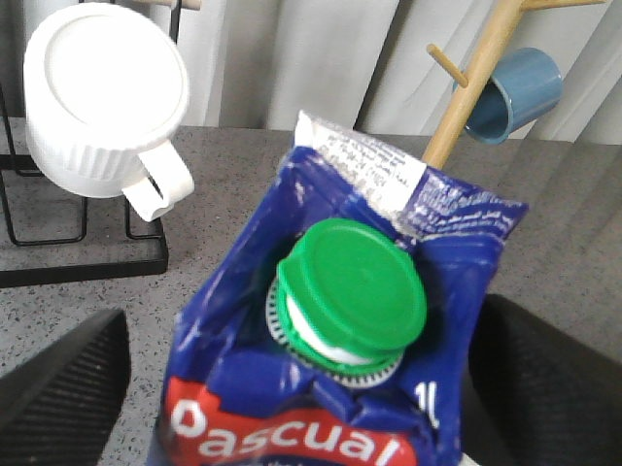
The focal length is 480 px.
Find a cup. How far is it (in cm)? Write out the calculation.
Location: (521, 91)
Endpoints: (494, 72), (527, 122)
Size in pixels = sqrt((527 - 494)**2 + (122 - 72)**2) = 60 px
Physical size ~ 5.3 cm
Depth = focal length * physical size / size in pixels = 480 * 5.3 / 60 = 42.4 cm
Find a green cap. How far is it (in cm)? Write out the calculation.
Location: (355, 288)
Endpoints: (291, 250), (405, 348)
Size in pixels = sqrt((405 - 291)**2 + (348 - 250)**2) = 150 px
Physical size ~ 2.8 cm
Depth = focal length * physical size / size in pixels = 480 * 2.8 / 150 = 9.0 cm
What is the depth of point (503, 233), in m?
0.112
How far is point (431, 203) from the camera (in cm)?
12.1
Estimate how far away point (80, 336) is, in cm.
8.5
